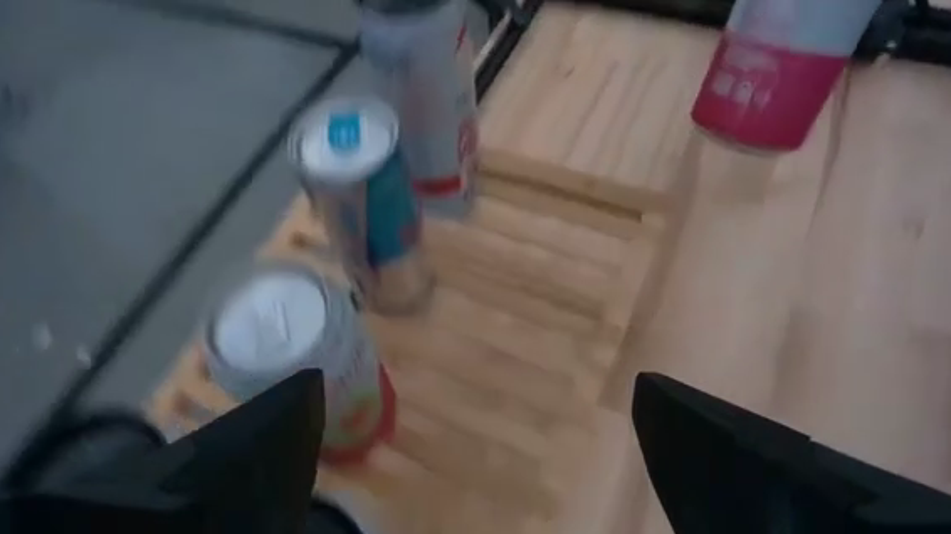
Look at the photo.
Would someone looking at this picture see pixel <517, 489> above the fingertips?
no

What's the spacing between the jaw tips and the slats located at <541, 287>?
24.0 cm

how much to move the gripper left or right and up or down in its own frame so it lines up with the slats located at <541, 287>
5.1 cm right, 5.0 cm down

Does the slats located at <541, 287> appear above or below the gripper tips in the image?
above

